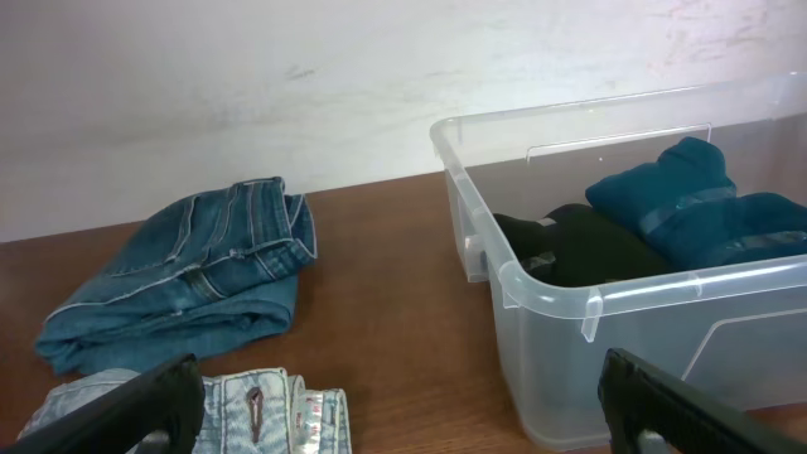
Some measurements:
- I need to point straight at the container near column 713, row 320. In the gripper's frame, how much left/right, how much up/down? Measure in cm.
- To center the container near column 713, row 320 on the tool axis, the gripper moves 14.4 cm right and 4.9 cm down.
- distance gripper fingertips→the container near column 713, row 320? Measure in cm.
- It's 17.1 cm.
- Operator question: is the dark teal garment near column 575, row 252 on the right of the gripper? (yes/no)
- yes
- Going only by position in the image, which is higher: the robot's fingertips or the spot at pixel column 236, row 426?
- In the image, the robot's fingertips appear higher than the spot at pixel column 236, row 426.
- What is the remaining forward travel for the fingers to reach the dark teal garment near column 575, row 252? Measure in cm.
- Approx. 19.9 cm.
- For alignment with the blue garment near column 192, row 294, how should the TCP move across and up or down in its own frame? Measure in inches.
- It's 7.0 in left and 5.0 in down in the gripper's frame.
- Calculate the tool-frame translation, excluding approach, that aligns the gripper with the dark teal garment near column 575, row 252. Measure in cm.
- Move 12.9 cm right and 8.1 cm down.
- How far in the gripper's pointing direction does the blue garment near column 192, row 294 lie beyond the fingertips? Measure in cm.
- About 21.1 cm, forward only.
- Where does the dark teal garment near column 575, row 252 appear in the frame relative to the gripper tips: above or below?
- In the frame, the dark teal garment near column 575, row 252 is above the gripper tips.
